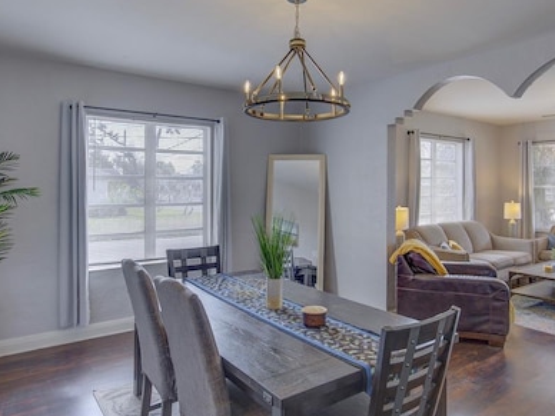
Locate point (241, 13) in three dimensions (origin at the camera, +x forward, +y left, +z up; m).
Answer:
(2.67, 0.23, 1.26)

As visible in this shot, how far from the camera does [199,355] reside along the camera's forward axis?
1.73m

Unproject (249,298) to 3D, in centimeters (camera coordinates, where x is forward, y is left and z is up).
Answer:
(269, 17, -56)

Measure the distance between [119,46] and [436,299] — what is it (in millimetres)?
3542

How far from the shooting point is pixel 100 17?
9.28ft

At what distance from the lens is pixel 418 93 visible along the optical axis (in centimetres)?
385

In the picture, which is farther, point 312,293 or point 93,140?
point 93,140

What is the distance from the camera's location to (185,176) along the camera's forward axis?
4686mm

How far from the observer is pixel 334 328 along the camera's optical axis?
2146 mm

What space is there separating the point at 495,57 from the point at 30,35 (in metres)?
3.57

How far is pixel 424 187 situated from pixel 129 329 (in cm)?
465

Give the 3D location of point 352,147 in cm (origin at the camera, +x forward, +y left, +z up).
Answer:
(469, -86, 69)

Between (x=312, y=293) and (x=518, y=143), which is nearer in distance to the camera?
(x=312, y=293)

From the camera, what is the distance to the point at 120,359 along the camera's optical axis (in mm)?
3649

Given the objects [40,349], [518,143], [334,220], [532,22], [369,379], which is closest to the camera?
[369,379]

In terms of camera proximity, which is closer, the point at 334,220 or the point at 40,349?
the point at 40,349

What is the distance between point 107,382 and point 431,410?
2423 millimetres

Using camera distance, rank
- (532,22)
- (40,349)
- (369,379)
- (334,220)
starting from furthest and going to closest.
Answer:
(334,220) > (40,349) > (532,22) > (369,379)

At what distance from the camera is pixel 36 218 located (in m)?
3.87

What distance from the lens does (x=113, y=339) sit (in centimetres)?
413

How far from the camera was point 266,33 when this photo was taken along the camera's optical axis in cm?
302

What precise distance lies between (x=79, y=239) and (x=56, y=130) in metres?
1.01

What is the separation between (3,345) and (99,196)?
4.77 feet
